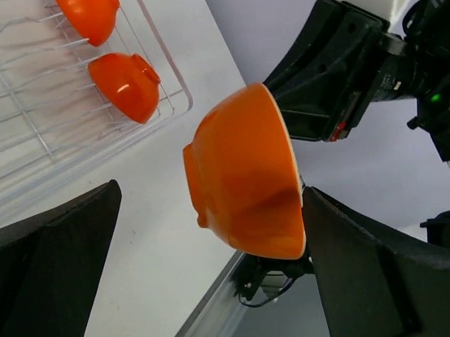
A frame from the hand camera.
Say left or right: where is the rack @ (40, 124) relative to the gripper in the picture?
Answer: left
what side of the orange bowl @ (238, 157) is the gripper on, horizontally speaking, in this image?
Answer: left
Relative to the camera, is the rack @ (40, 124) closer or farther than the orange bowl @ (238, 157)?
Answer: farther
